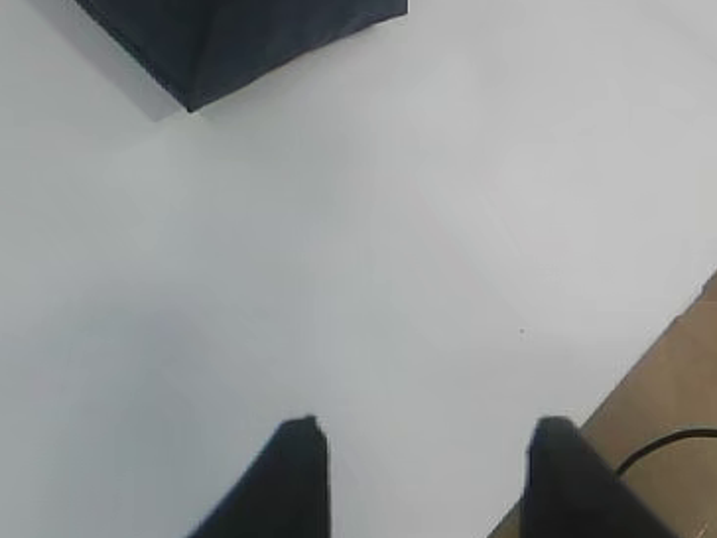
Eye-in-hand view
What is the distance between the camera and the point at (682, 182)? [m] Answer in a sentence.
Along the camera's viewing axis, the point at (682, 182) is 0.43 m out.
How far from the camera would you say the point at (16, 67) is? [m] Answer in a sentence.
Measured from the camera, the point at (16, 67) is 0.42 m away.
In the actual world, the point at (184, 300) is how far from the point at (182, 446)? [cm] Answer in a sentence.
The segment joining the point at (184, 300) and the point at (182, 446) has a length of 6 cm.
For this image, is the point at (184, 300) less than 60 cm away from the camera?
Yes.
